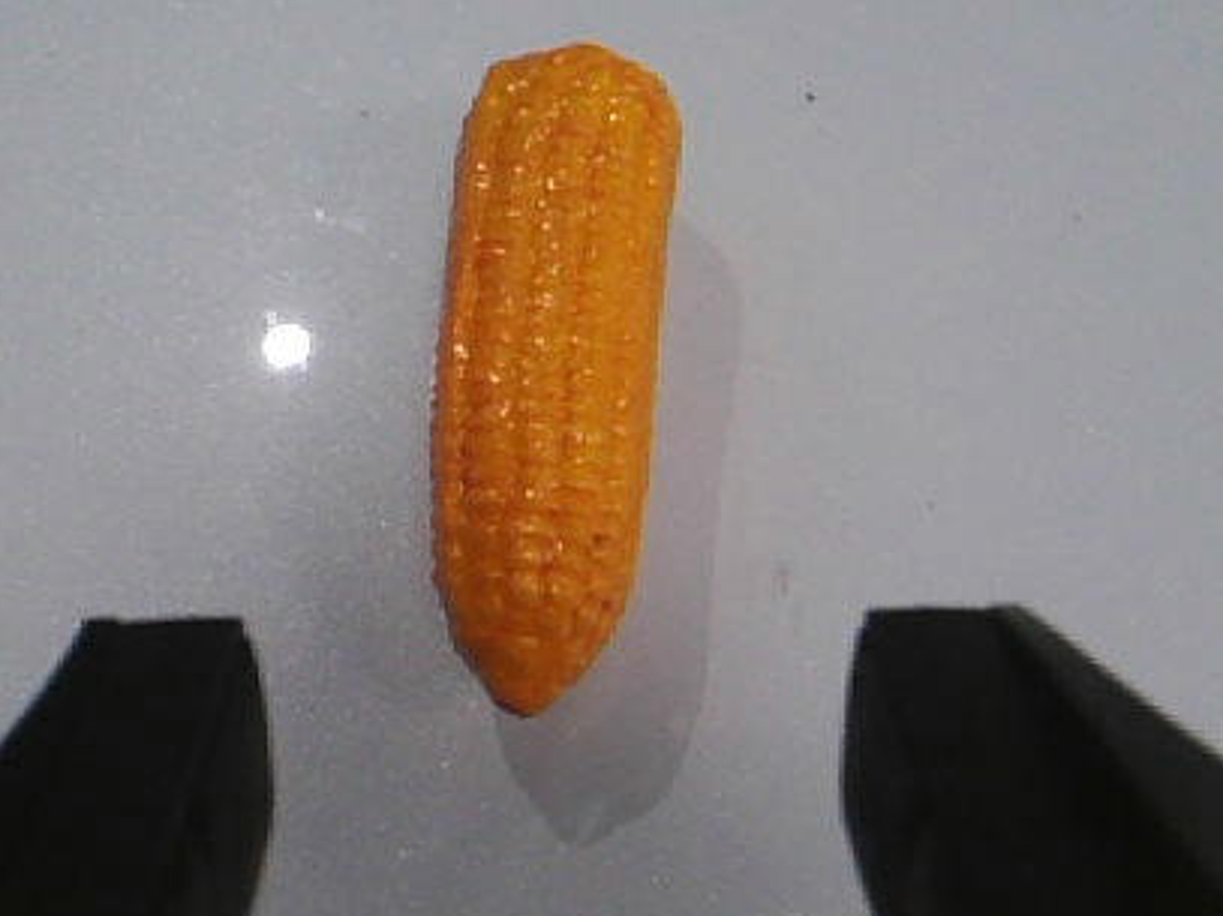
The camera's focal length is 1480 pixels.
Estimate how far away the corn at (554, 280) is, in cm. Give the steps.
Real size ≈ 13.3 cm
Endpoints: (515, 709), (577, 45)
Apparent size = √((577 - 515)² + (709 - 45)²) = 667 px
Distance = focal length × real size / apparent size = 1480 × 13.3 / 667 = 29.5 cm
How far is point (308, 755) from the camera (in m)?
0.28
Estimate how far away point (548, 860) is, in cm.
26.4
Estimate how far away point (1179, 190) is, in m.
0.33
